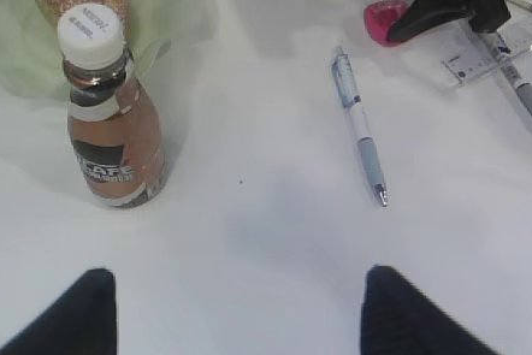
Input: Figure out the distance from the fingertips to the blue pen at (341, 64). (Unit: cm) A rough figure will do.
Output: The blue pen at (341, 64) sits 39 cm from the gripper's fingertips.
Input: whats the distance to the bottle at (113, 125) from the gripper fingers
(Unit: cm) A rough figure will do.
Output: Right now, the bottle at (113, 125) is 24 cm from the gripper tips.
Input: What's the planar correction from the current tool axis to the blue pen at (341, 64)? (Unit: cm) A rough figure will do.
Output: Aligning the claw with the blue pen at (341, 64) in the gripper's own frame takes 9 cm right and 3 cm down.
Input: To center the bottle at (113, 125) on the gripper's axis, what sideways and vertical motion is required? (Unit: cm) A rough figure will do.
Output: In the gripper frame, pointing the fingers straight at the bottle at (113, 125) calls for a shift of 7 cm left and 4 cm down.
